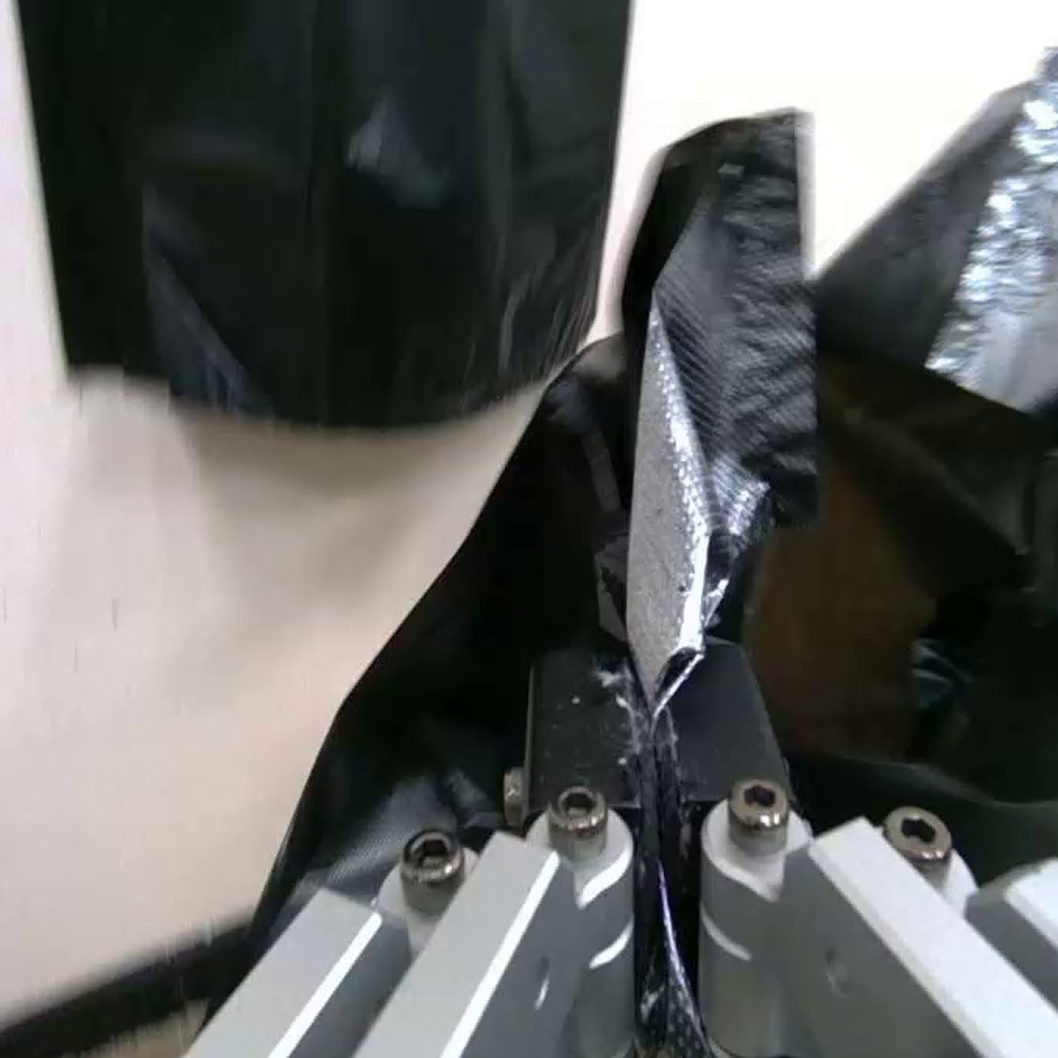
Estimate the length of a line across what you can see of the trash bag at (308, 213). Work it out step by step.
True size ~ 28.4 cm
Edges: (49, 213), (605, 213)
Apparent size = 605 - 49 = 556 px
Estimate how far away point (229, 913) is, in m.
0.607
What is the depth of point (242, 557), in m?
0.482
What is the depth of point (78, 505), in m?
0.422
